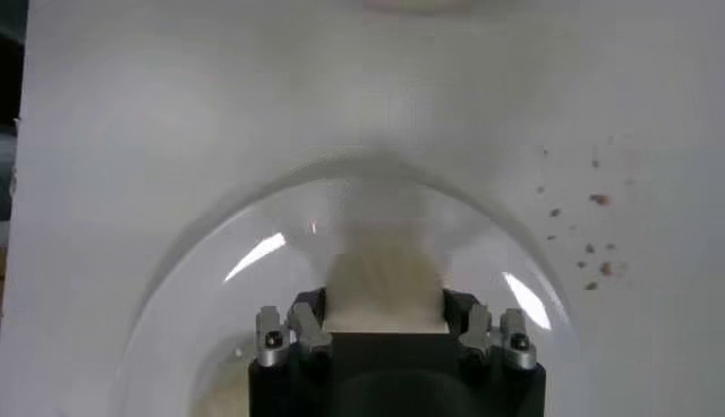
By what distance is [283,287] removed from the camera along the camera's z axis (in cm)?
26.6

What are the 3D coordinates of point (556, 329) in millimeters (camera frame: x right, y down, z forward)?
(138, 84, 271)

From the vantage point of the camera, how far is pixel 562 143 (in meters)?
0.31

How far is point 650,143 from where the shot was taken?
316 millimetres

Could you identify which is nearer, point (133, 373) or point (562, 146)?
point (133, 373)

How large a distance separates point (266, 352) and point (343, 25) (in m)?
0.26

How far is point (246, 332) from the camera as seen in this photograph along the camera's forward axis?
0.857 feet

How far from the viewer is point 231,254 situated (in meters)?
0.26

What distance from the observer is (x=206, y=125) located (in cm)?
28.3

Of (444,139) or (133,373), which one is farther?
(444,139)

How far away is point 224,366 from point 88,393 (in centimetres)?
9.3

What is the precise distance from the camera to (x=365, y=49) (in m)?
0.30

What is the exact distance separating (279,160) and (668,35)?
1.169 ft

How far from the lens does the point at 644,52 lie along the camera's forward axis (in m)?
0.33

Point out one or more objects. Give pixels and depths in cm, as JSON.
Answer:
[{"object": "steamed baozi", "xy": [383, 283], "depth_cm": 27.4}]

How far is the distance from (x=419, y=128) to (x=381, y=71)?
0.06m

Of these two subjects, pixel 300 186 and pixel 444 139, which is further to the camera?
pixel 444 139

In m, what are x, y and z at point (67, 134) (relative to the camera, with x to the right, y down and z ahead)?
(-0.219, -0.058, 0.273)
